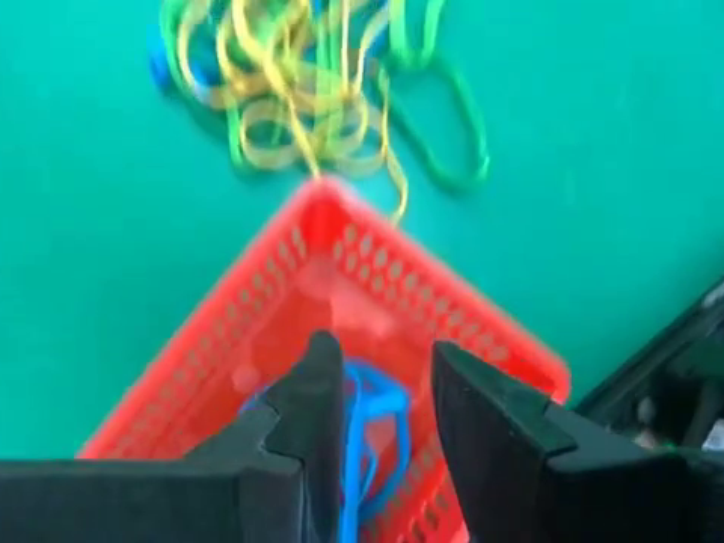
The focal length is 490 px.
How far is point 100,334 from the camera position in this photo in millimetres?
202

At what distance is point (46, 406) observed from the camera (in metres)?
0.197

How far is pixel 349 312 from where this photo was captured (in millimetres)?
214

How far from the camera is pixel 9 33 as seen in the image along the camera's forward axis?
20.7 centimetres

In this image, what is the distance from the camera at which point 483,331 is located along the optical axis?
178 millimetres

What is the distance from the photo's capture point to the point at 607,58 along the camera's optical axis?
0.245 m

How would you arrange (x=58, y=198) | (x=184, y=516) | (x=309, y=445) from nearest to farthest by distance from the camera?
(x=184, y=516) → (x=309, y=445) → (x=58, y=198)

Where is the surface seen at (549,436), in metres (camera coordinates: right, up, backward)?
(0.025, -0.022, -0.065)

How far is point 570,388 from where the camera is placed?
228 mm

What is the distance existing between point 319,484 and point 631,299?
21.7cm

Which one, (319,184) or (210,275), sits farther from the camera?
(210,275)

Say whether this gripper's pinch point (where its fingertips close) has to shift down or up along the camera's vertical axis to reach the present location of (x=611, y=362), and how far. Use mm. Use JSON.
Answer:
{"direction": "down", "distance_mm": 23}

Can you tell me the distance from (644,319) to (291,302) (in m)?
0.166

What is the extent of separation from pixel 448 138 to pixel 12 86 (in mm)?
194

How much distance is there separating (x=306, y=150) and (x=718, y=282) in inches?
8.14

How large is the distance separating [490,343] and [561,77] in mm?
143

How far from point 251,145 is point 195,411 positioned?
0.380 feet

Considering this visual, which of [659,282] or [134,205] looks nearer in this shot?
[134,205]

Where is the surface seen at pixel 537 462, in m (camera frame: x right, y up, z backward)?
(0.022, -0.024, -0.062)

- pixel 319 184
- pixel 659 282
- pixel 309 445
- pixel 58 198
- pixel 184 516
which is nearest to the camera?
pixel 184 516

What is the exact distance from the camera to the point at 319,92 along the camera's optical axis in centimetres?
20.8

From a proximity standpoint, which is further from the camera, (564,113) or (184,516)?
(564,113)

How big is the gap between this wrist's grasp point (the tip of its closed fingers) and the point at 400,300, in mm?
93

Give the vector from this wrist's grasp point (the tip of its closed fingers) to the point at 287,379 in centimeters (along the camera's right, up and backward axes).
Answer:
(-1.9, 0.1, 2.7)

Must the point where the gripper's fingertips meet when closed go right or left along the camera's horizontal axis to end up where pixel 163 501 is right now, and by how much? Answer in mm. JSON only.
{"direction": "left", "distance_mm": 21}

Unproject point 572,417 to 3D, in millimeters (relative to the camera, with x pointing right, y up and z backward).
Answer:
(30, -21, -71)

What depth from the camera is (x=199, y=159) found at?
214 mm
